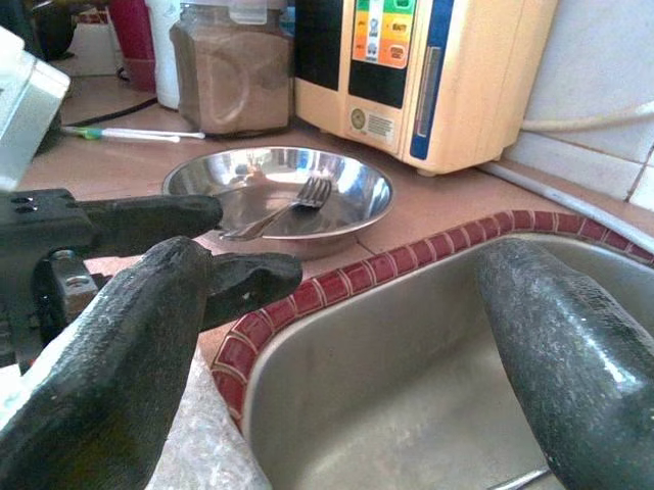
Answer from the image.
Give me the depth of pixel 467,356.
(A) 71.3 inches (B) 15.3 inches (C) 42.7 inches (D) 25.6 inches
(B)
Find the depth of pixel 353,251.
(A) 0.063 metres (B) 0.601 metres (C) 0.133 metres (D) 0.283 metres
(D)
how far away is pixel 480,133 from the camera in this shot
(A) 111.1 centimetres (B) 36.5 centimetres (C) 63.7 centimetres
(B)
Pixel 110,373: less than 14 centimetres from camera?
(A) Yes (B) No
(A)
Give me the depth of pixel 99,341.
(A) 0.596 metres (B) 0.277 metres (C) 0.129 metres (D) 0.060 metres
(D)
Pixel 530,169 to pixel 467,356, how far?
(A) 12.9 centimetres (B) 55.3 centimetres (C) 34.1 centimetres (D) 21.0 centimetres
(D)
